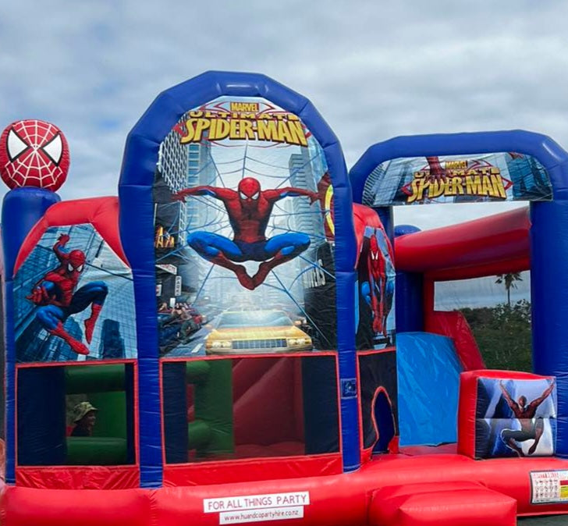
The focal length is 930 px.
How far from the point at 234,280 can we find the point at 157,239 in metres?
0.63

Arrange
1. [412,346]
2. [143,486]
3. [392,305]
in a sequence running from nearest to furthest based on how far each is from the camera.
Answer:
1. [143,486]
2. [392,305]
3. [412,346]

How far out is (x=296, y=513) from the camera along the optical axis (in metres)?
6.73

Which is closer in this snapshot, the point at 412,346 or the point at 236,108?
the point at 236,108

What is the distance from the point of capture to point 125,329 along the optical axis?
663 centimetres

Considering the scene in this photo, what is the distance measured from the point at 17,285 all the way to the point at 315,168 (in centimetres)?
242

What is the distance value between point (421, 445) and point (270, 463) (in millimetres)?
2877

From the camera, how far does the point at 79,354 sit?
6.71 m

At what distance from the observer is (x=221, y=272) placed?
679 centimetres

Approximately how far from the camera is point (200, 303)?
6721 millimetres

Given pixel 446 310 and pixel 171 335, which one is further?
pixel 446 310

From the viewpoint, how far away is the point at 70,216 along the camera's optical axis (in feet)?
22.8

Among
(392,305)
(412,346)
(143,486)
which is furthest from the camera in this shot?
(412,346)

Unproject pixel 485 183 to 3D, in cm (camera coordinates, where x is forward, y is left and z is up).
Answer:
(801, -174, 69)

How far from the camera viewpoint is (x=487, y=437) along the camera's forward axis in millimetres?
7408

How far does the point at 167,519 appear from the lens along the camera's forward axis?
254 inches

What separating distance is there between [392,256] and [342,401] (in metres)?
1.82

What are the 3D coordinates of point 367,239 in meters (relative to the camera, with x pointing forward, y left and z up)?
(7.82, -0.71, 0.19)

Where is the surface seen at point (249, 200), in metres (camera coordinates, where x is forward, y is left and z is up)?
(6.87, 0.26, 0.46)

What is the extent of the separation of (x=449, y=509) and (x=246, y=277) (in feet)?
7.15

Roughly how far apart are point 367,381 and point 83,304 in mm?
2328

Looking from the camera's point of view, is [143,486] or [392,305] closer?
[143,486]

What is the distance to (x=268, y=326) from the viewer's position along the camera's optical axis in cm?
684
